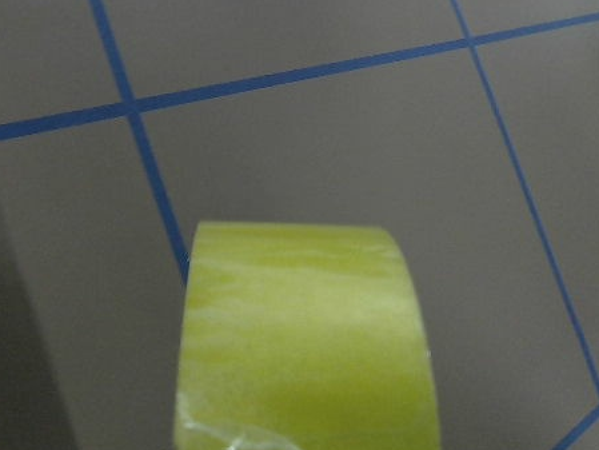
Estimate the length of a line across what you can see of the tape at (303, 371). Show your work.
Physical size ≈ 5.1 cm
Edges: (182, 344), (426, 344)
Size in the image = 426 − 182 = 244 px
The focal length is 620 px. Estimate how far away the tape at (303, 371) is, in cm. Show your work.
Depth = focal length × physical size / size in the image = 620 × 5.1 / 244 = 13.0 cm
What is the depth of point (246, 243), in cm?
15.1
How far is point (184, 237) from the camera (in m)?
0.431
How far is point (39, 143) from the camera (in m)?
0.395
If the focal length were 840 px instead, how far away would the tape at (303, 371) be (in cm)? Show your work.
Depth = focal length × physical size / size in the image = 840 × 5.1 / 244 = 17.6 cm
